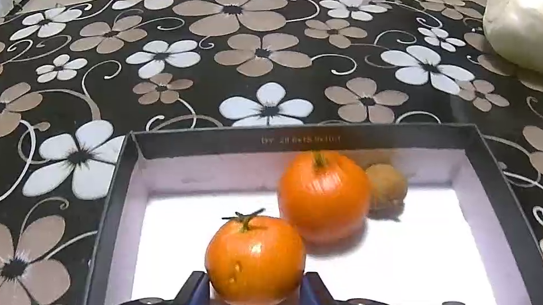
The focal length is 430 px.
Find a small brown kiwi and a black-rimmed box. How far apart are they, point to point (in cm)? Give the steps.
Small brown kiwi: pixel (387, 184), depth ≈ 19.9 cm
Black-rimmed box: pixel (460, 240), depth ≈ 19.9 cm
Difference in the image plane ≈ 5.0 cm
Depth difference = 19.9 − 19.9 = 0.0 cm
Straight-line distance = √(difference in the image plane² + depth difference²) = √(5.0² + 0.0²) = 5.0 cm
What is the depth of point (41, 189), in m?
0.227
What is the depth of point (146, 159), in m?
0.203
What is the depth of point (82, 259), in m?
0.197
